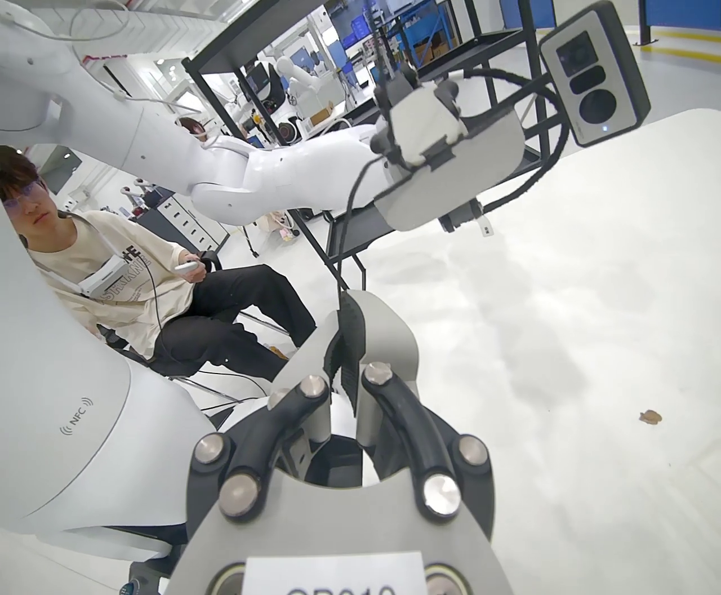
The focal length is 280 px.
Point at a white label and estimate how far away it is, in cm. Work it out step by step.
Position in the image: (372, 573)
Opposite edges: (245, 573), (424, 573)
Apparent size = 424 - 245 = 179 px
Actual size ≈ 3.2 cm
Depth = focal length * actual size / apparent size = 280 * 3.2 / 179 = 5.0 cm
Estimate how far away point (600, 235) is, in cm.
30.1
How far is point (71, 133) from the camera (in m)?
0.291
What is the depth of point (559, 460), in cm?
19.9
